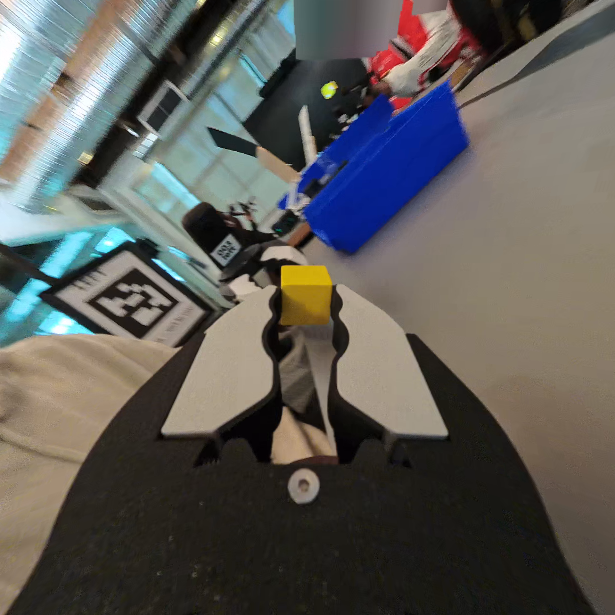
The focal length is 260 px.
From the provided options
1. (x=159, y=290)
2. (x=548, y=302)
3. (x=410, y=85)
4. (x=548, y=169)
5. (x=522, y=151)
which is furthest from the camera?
(x=410, y=85)

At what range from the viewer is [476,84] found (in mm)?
664

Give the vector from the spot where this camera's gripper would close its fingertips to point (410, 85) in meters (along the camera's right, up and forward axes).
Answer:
(0.405, 0.866, 0.872)

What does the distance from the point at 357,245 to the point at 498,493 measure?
1.478ft

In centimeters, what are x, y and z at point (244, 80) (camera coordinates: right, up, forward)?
(-106.4, 381.7, 434.0)

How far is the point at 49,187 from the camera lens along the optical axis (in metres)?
2.913

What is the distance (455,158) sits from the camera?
0.443 m

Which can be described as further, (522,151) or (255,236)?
(255,236)

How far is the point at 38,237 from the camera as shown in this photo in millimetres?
2852

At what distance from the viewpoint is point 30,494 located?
209mm

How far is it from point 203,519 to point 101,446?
0.033 metres

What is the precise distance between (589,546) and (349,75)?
455.2 centimetres

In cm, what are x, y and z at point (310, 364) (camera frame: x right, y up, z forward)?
(0.4, -7.2, 32.9)

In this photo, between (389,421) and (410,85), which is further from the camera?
(410,85)

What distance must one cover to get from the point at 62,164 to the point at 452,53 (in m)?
3.740

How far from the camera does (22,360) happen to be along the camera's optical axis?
30.4cm

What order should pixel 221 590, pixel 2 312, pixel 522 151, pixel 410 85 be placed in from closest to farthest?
1. pixel 221 590
2. pixel 522 151
3. pixel 410 85
4. pixel 2 312

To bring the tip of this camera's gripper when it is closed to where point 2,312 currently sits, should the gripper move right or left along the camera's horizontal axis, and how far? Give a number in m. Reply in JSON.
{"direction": "left", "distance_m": 3.607}

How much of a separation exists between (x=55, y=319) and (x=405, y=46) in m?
4.884

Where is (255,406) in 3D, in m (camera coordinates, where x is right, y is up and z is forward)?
(-0.014, -0.026, 0.068)

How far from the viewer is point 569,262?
178 mm

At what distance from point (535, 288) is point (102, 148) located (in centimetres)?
564.0

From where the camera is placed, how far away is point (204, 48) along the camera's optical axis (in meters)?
3.540

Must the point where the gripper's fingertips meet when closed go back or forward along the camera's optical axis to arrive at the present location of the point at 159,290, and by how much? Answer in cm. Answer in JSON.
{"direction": "forward", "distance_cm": 57.7}

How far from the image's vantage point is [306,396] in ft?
5.138

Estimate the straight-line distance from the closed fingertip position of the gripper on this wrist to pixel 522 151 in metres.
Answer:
0.356
